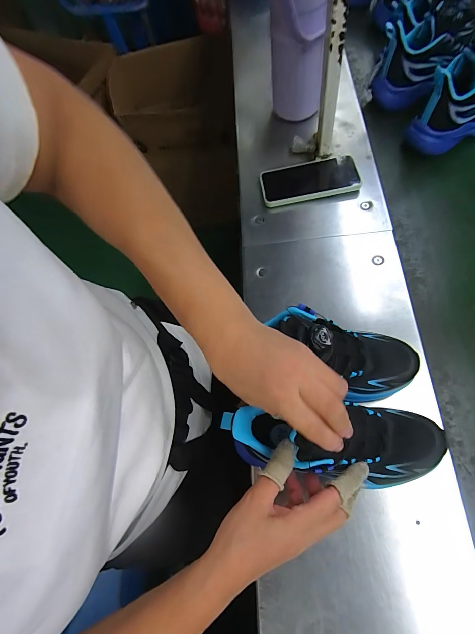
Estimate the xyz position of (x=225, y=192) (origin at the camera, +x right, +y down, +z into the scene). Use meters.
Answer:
(-0.034, -0.459, 1.264)

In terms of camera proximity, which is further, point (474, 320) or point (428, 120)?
point (428, 120)

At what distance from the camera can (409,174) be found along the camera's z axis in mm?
581

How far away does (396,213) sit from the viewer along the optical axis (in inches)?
21.03

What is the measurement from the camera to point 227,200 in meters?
1.28

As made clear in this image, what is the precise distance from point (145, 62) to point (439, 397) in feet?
4.83

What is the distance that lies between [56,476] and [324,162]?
578mm

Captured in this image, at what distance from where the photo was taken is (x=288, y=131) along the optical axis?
0.63 metres

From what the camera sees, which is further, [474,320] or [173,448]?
[474,320]

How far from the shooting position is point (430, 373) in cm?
37.2

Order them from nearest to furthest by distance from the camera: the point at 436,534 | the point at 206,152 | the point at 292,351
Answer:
the point at 292,351, the point at 436,534, the point at 206,152

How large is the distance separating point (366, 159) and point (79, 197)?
1.647ft

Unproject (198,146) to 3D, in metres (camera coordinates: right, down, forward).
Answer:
(-0.123, -0.567, 1.167)

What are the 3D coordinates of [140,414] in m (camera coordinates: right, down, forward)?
(-0.084, 0.089, 0.264)

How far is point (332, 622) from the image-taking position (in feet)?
0.82

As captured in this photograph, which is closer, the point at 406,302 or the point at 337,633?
the point at 337,633

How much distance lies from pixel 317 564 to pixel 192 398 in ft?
0.77

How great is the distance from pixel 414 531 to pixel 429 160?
2.000 ft

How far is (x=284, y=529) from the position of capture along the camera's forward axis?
21.1 cm

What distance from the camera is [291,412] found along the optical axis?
0.21 m

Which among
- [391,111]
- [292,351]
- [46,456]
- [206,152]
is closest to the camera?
[46,456]

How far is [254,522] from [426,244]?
1.553 feet

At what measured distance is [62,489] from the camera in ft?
0.53
